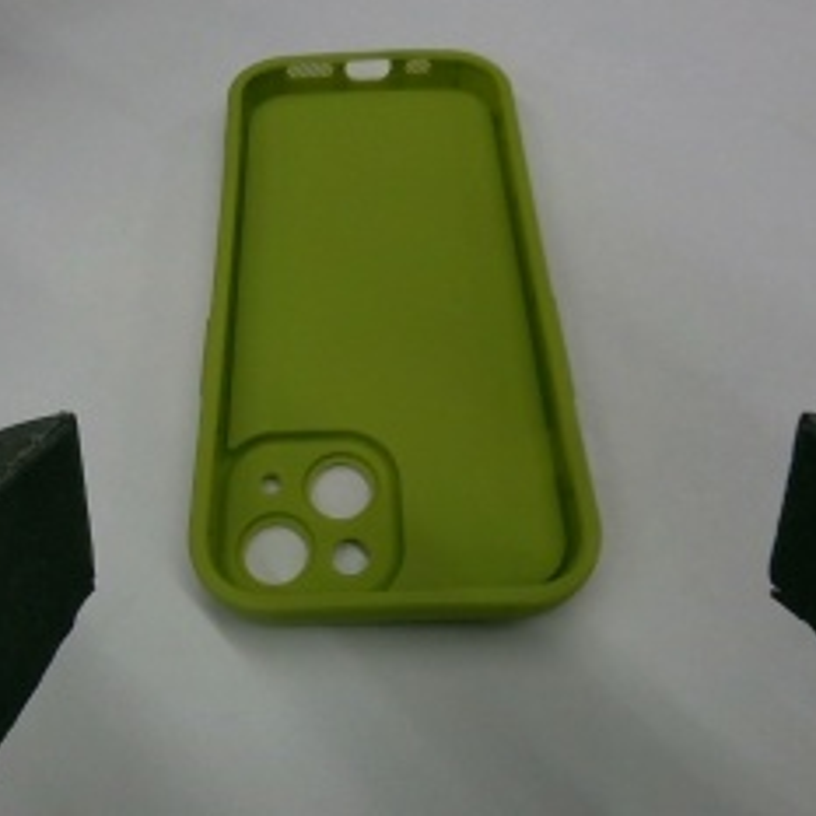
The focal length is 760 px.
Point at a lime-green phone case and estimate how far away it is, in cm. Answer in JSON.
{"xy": [386, 372], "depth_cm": 17.3}
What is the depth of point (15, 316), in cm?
18.4
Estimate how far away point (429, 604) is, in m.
0.136
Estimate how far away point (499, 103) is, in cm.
21.1
